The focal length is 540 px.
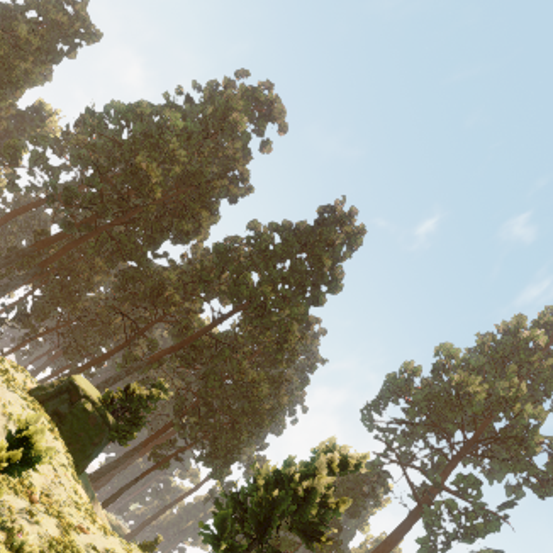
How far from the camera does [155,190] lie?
152 feet

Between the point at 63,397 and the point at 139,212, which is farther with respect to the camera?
the point at 139,212

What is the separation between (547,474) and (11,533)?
5583 cm

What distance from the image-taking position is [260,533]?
2139cm

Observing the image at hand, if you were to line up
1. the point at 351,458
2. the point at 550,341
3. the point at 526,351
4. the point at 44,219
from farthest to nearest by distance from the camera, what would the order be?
the point at 44,219
the point at 550,341
the point at 526,351
the point at 351,458

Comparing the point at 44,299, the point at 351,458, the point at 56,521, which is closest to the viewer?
the point at 56,521

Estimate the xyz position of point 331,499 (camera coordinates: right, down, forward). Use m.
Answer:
(2.40, 9.76, 22.53)

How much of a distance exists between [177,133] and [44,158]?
16282mm

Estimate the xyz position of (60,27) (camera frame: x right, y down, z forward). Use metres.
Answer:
(-23.94, -26.51, 63.41)

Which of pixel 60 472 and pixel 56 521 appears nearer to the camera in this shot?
pixel 56 521

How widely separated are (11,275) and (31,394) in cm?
3228

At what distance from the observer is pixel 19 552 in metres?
11.2

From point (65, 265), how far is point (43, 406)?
37.2m

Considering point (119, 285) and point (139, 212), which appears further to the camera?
point (119, 285)

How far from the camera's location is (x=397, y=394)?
60.2 m

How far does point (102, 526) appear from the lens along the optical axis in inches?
687

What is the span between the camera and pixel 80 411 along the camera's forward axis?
23.9 meters

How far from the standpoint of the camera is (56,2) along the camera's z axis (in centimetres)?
6141

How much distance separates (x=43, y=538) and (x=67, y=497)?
4751mm

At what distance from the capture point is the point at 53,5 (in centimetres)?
6069

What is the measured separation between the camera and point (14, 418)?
1707 cm

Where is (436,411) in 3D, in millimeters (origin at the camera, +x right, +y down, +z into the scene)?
(17395, 15052, 58966)

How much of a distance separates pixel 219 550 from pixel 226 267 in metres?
28.2
